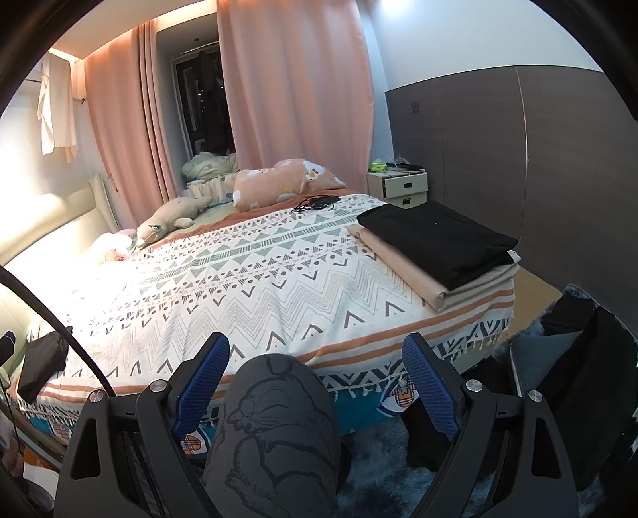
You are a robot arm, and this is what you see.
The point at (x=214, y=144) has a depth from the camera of 6.8 ft.
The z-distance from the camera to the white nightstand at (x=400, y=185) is 6.0 ft.
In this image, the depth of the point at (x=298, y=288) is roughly 2.2 ft.
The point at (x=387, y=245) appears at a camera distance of 2.2 ft.
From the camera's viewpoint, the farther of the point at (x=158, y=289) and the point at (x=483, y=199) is the point at (x=483, y=199).
